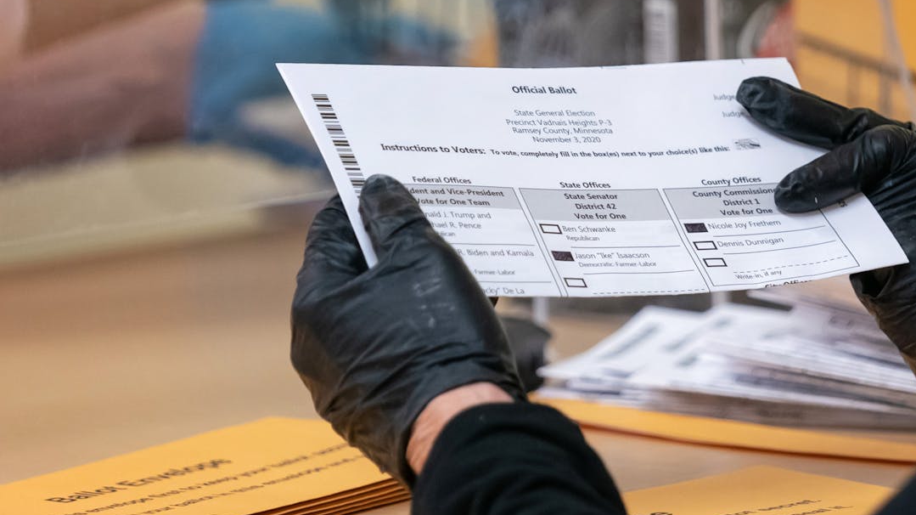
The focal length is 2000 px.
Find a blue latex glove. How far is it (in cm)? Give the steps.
Pixel: (255, 59)
Endpoints: (192, 95), (434, 30)
Size in pixels = sqrt((434 - 192)^2 + (95 - 30)^2) = 251 px
Physical size: about 15.3 cm
Distance from the camera = focal length * physical size / size in pixels = 2000 * 15.3 / 251 = 121.9 cm
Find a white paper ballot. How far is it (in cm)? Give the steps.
Pixel: (588, 172)
Endpoints: (305, 114), (891, 236)
Size in pixels = sqrt((891 - 305)^2 + (236 - 114)^2) = 599 px
Physical size: about 22.1 cm
Distance from the camera = focal length * physical size / size in pixels = 2000 * 22.1 / 599 = 73.8 cm
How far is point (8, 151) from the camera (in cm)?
109.5
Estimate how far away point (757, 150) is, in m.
0.767
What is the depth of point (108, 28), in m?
1.139
